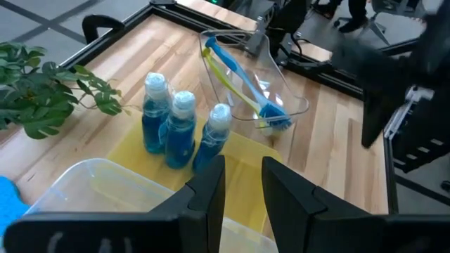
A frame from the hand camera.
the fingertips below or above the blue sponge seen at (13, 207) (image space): Above
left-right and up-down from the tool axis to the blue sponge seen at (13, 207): 12.3 inches left; 6.3 inches down
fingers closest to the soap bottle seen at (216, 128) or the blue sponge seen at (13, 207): The soap bottle
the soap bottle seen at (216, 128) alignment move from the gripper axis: 1.0 inches left; 2.0 inches down
